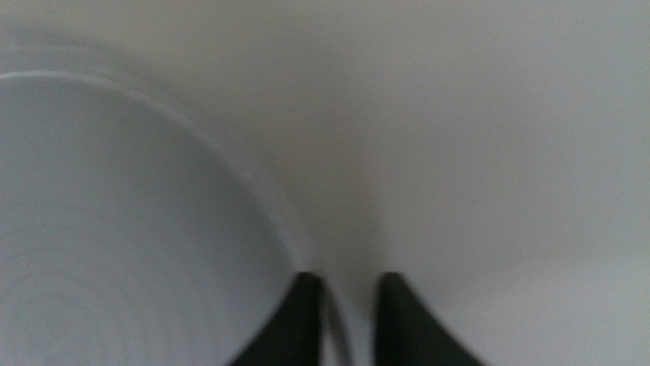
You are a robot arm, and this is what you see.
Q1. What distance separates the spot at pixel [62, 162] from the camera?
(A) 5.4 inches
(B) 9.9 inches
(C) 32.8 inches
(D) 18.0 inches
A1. A

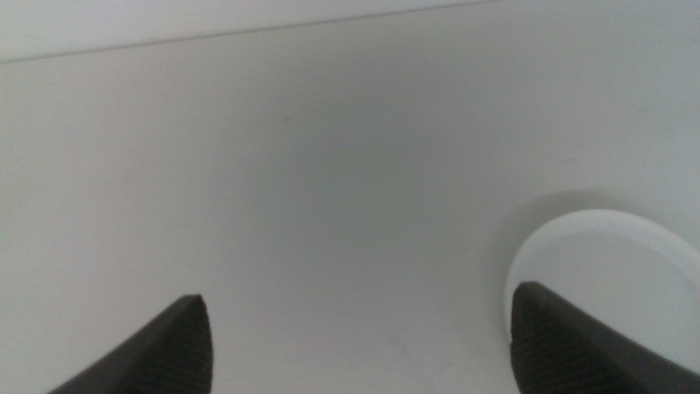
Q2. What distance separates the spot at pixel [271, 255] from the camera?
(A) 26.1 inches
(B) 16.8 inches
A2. B

